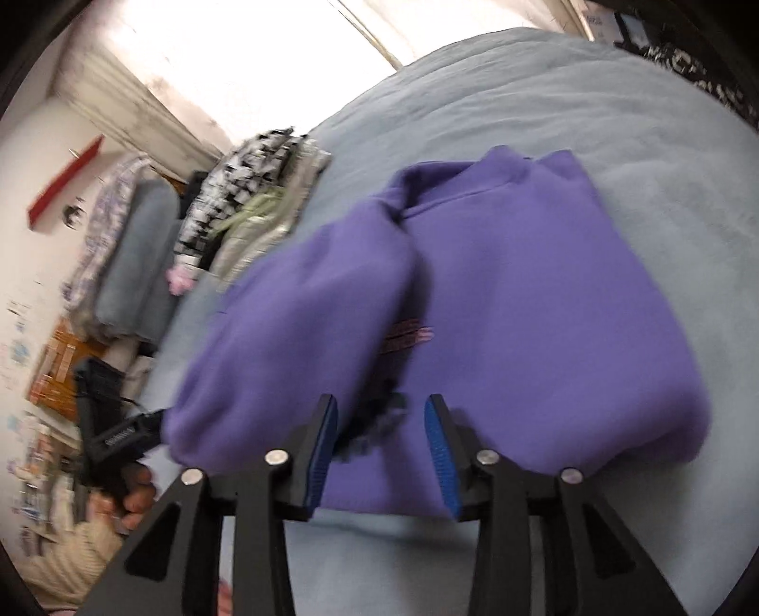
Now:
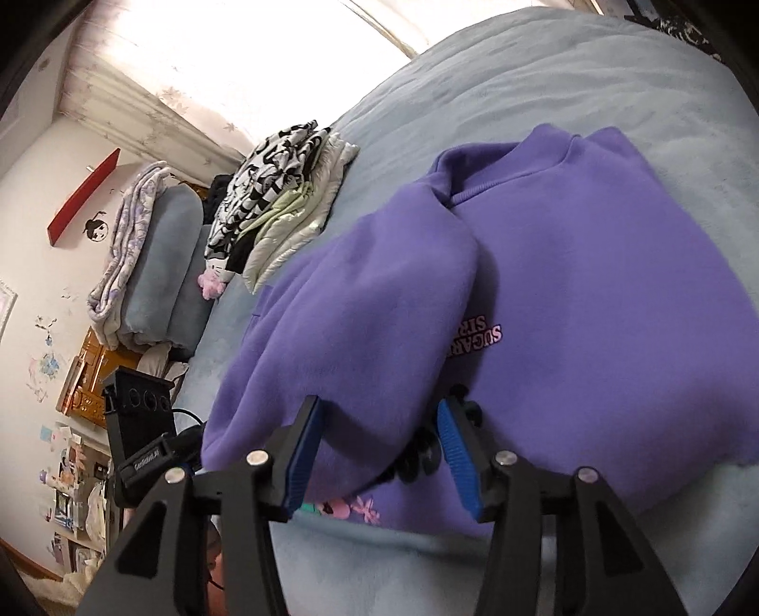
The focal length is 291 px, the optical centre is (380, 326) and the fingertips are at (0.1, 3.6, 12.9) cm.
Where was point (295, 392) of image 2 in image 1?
[246, 382]
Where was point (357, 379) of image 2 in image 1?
[297, 371]
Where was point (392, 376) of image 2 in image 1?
[327, 369]
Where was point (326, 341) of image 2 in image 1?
[274, 337]
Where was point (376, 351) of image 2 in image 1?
[316, 346]
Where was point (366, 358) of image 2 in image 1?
[306, 352]
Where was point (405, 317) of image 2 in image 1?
[343, 317]
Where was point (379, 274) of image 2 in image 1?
[326, 279]
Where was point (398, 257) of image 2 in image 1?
[344, 264]
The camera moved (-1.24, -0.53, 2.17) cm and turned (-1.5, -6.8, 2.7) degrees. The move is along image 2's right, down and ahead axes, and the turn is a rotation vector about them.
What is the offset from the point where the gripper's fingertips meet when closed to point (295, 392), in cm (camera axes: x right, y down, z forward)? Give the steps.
In image 1: (246, 382)
Lens distortion: too large to triangulate
Depth by eye ≈ 13.6 cm
Right of the camera ≈ -4.2 cm
Down from the camera ≈ 3.2 cm
From the fingertips = (right, down, depth) − fingertips = (-4.2, 3.2, 13.6) − (0.1, 3.6, 12.9) = (-4.3, -0.4, 0.7) cm
Between the fingers? maybe
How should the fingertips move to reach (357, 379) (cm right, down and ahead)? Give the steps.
In image 1: (297, 371)
Lens distortion: too large to triangulate
Depth by eye ≈ 13.3 cm
Right of the camera = (x − centre x) × depth ÷ focal length = (357 − 380) × 13.3 ÷ 291 = -1.1 cm
Down from the camera = (y − centre y) × depth ÷ focal length = (379 − 326) × 13.3 ÷ 291 = 2.4 cm
From the fingertips = (right, down, depth) − fingertips = (-1.1, 2.4, 13.3) − (0.1, 3.6, 12.9) = (-1.2, -1.2, 0.4) cm
Between the fingers? maybe
